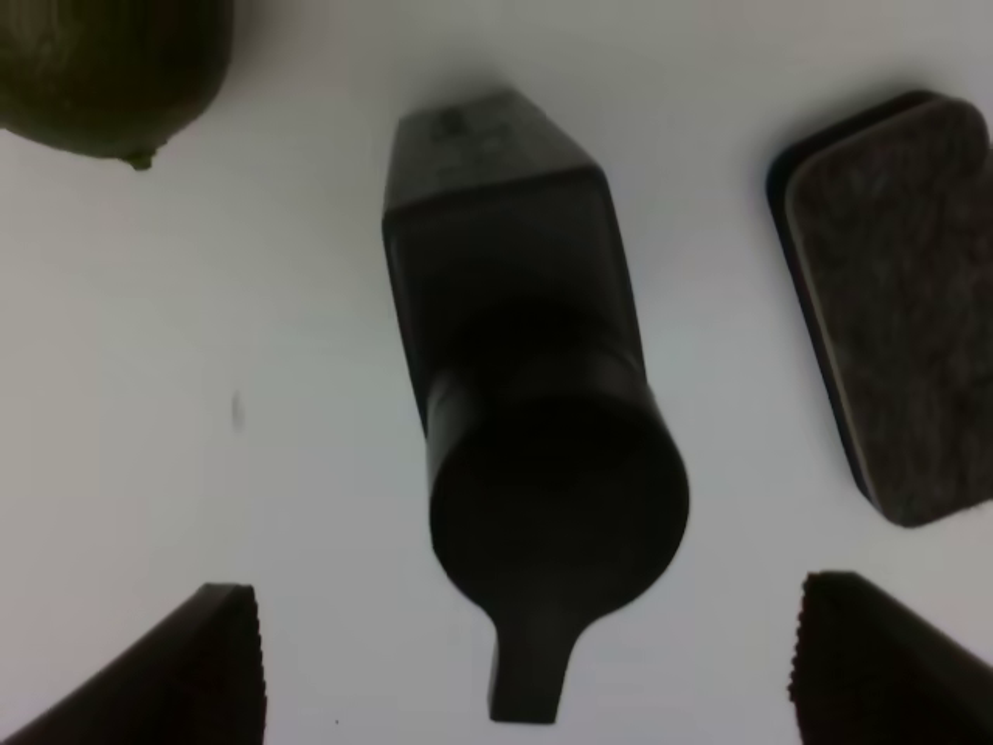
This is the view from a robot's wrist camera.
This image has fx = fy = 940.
(1) Would you say the green fruit seen at 104,78 is left or right of the gripper?
Solution: Left.
(2) Robot self-check: advance 200 mm in gripper direction; still short of the black eraser block seen at 880,200? Reply YES or NO.
Solution: NO.
(3) What direction, left or right, puts the gripper in line with the black eraser block seen at 880,200?
Solution: Right.
(4) How much approach distance remains between the fingertips and the green fruit seen at 104,78?
Solution: 74 mm.
(5) Up or down, going by the wrist camera, to point the end effector at the black eraser block seen at 880,200?
Solution: Up.
(6) Vertically, in the tool's frame, how far is it from the tool tip's line to the green fruit seen at 104,78?
Solution: Up by 59 mm.
